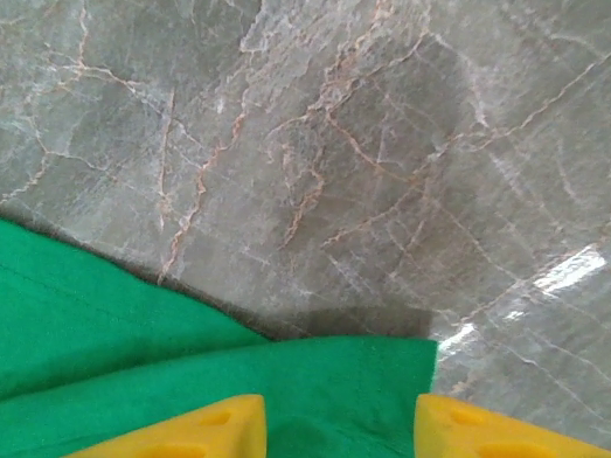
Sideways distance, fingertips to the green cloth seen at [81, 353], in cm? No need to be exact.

8 cm to the left

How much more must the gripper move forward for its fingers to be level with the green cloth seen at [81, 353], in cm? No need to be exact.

4 cm

